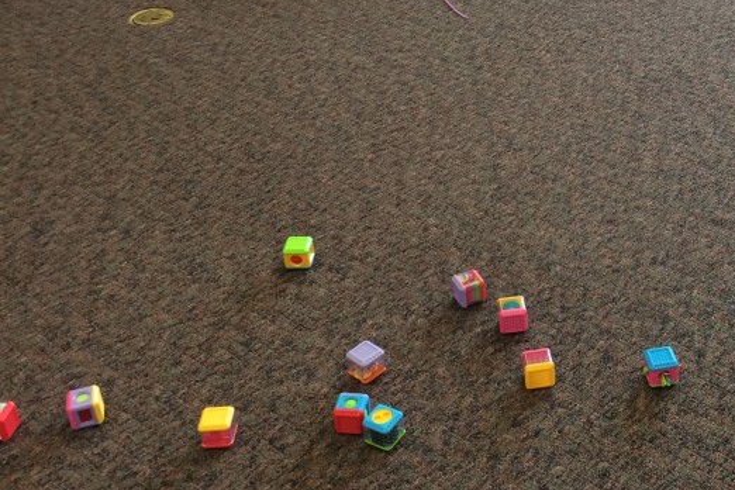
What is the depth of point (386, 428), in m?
1.739
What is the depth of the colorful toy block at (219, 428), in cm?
175.4
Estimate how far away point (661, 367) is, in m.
1.806
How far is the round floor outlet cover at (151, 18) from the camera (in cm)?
302.3
